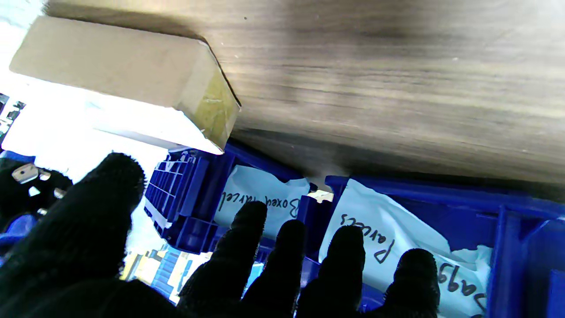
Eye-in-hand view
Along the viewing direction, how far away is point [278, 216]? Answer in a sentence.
In camera coordinates, point [278, 216] has a depth of 35.1 cm.
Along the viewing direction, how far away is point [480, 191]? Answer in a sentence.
In camera coordinates, point [480, 191] has a depth of 18.1 cm.
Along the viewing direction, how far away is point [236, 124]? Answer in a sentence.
In camera coordinates, point [236, 124] has a depth of 24.6 cm.
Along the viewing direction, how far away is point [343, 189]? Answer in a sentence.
In camera coordinates, point [343, 189] has a depth of 26.8 cm.
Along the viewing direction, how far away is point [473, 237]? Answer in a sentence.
In camera coordinates, point [473, 237] has a depth of 18.9 cm.
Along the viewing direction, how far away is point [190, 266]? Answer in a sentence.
In camera coordinates, point [190, 266] has a depth of 57.3 cm.
